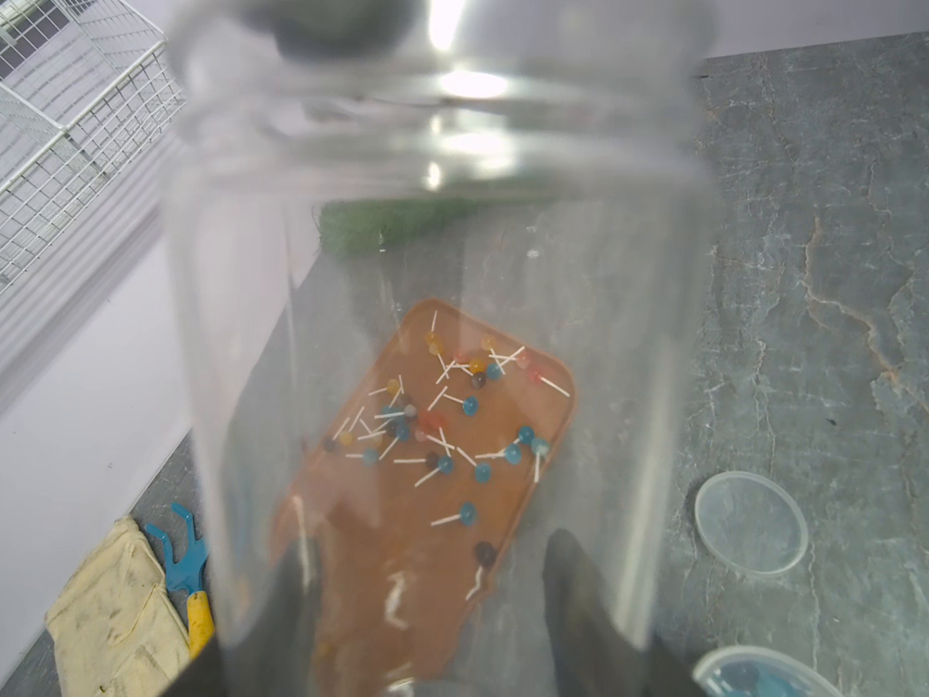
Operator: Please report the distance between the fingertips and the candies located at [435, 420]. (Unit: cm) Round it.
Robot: about 28 cm
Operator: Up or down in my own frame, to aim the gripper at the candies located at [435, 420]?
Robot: down
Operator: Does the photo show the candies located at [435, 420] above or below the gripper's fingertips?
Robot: above
